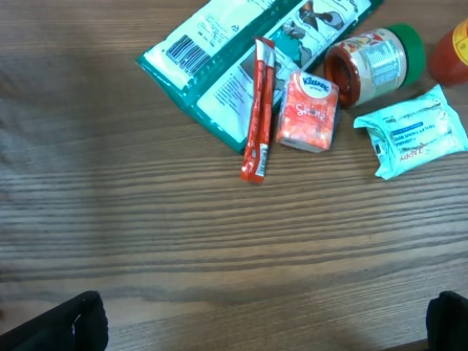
Which of the green lid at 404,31 or the green packet at 199,63 could be slid right, as the camera sees it, without getting any closer to the other?
A) the green packet
B) the green lid
B) the green lid
An arrow drawn on the photo from the green lid to the green packet at 199,63 points which way horizontally, right or left?
A) left
B) right
A) left
